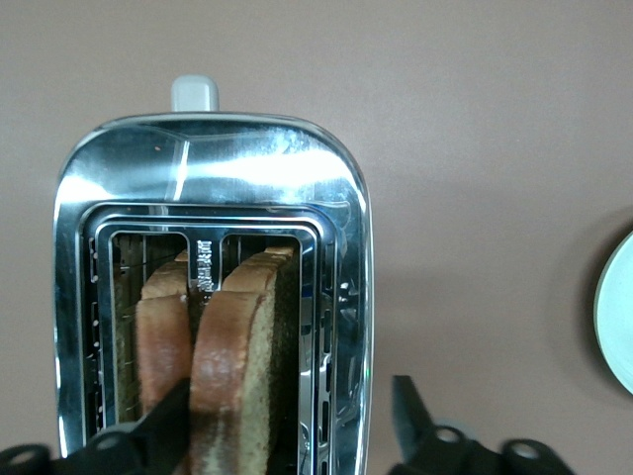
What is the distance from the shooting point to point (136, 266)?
18.9cm

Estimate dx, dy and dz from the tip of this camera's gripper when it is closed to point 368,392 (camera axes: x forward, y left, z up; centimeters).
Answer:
(2.2, -3.4, -1.1)

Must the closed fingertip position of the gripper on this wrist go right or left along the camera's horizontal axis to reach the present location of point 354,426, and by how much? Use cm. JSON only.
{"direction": "right", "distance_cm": 2.7}

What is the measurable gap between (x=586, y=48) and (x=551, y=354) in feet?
0.906

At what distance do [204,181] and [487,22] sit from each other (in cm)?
30.4

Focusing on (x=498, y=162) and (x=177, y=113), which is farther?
(x=498, y=162)

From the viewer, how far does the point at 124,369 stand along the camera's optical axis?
18.7 centimetres

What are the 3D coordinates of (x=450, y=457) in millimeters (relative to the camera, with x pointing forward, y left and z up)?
(98, -34, -56)

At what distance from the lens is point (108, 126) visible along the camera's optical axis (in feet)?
0.564

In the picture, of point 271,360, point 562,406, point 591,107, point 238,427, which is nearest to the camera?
point 238,427

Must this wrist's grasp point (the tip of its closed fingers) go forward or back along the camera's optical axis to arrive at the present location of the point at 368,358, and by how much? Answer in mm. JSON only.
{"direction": "forward", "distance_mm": 20}

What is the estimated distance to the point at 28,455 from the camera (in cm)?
9.7

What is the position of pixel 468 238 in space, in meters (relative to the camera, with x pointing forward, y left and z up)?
(0.351, -0.136, 0.002)

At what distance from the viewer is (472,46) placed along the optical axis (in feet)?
1.095

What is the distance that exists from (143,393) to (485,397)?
32.2 cm

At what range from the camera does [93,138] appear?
0.171m

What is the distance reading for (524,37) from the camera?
0.332 metres

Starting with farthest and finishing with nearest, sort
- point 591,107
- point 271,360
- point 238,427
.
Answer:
1. point 591,107
2. point 271,360
3. point 238,427

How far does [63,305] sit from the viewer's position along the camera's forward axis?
179mm

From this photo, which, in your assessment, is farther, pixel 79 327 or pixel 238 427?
pixel 79 327

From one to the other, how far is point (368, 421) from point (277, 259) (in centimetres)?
9.2

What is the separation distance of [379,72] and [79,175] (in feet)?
0.856

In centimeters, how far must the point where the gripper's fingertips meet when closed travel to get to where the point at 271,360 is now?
1.5

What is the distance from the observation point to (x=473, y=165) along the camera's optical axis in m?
0.344

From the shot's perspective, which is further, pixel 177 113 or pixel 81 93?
pixel 81 93

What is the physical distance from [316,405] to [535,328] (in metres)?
0.269

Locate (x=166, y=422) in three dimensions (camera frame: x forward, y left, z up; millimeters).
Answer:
(122, 49, -58)
